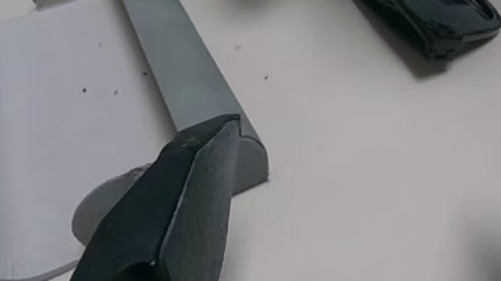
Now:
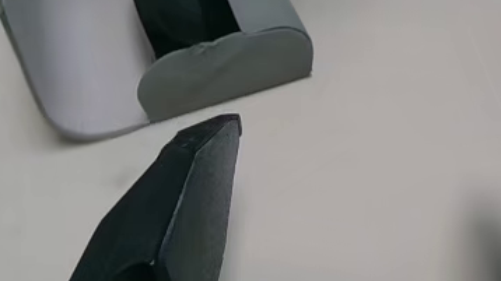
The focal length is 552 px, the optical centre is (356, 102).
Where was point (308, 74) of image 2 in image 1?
[266, 179]
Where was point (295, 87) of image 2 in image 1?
[254, 193]
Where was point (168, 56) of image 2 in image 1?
[105, 182]
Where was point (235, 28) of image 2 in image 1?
hidden
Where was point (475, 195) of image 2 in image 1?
out of view
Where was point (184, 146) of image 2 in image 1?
on the gripper
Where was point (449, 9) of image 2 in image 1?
[413, 89]
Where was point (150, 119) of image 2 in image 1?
hidden
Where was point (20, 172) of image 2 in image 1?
out of view
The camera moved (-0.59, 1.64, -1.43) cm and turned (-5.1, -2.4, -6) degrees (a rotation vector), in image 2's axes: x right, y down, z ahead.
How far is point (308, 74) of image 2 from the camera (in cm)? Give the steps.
Match in image 1: (266, 179)
Lens distortion: small
Corrected for the turn = (266, 179) rotated by (5.1, 2.4, 6) degrees = (285, 121)
Parallax in y = 121 - 74 = 47 px
Pixels from centre = 121 - 102 = 19 px
Depth = (focal length * move down - pixels from centre * move ahead) / parallax = (552 * 1.64 - 19 * (-1.43)) / 47 = (905.28 - (-27.17)) / 47 = 932.45 / 47 = 19.8 cm
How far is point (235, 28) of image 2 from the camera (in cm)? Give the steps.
Match in image 1: hidden, so can't triangulate
Depth by eye: about 17.4 cm
